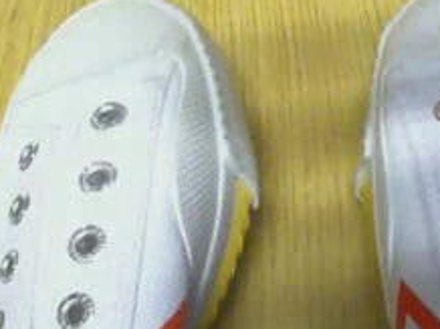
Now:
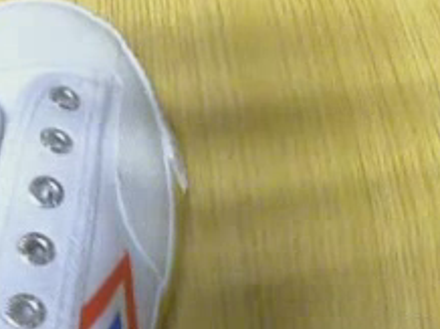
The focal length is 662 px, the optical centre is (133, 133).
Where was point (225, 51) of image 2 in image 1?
out of view
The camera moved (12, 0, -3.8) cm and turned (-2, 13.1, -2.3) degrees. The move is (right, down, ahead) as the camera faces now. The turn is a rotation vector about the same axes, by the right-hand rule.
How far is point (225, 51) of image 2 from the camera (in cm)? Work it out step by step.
In image 1: out of view, so can't triangulate
Depth by eye ~ 28.3 cm
